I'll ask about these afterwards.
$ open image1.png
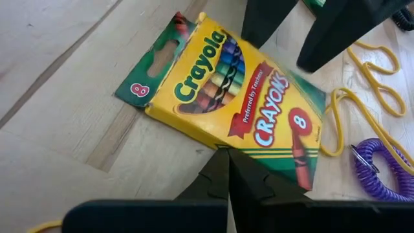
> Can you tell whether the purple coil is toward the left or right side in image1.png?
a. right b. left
a
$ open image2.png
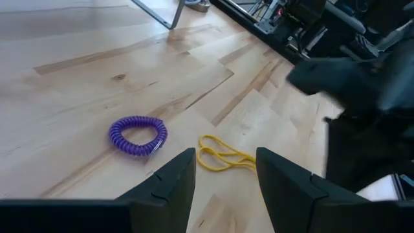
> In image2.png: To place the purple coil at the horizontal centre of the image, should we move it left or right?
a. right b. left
a
